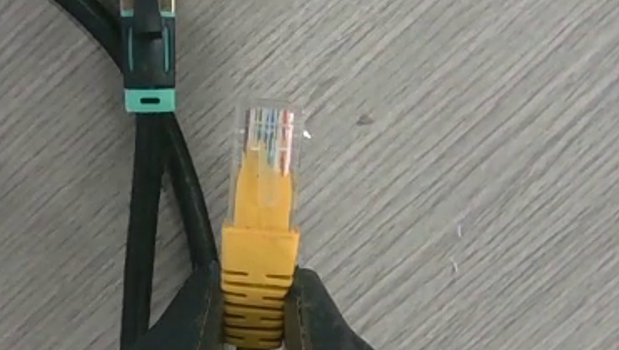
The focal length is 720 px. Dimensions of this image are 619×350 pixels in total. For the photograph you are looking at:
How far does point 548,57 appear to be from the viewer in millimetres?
189

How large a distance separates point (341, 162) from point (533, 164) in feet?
0.170

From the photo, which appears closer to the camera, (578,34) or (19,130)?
(19,130)

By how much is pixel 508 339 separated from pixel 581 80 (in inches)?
2.89

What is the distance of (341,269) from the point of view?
19.1 cm

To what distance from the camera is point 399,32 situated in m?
0.180

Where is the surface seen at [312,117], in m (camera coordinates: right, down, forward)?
(0.000, -0.014, 0.181)

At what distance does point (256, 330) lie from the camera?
0.408 ft

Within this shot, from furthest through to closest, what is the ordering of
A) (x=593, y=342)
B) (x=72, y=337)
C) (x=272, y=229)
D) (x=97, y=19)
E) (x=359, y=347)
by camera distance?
1. (x=593, y=342)
2. (x=72, y=337)
3. (x=97, y=19)
4. (x=272, y=229)
5. (x=359, y=347)

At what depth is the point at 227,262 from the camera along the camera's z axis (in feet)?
0.403

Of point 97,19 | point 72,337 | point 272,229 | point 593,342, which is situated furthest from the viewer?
point 593,342

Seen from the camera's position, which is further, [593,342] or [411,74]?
[593,342]

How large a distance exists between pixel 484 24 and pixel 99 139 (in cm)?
10.0

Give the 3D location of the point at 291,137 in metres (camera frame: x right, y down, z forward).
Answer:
(-0.003, -0.006, 0.124)

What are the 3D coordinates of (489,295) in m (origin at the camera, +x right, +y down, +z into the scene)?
(0.049, 0.033, 0.201)

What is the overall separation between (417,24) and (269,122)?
7.2 cm

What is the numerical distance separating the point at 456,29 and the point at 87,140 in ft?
0.312

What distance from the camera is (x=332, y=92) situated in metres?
0.181

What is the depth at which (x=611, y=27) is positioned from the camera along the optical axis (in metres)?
0.190

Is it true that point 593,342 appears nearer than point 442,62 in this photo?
No

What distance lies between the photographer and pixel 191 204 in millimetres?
174

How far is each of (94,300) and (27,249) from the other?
0.070 ft

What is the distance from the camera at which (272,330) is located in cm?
12.5
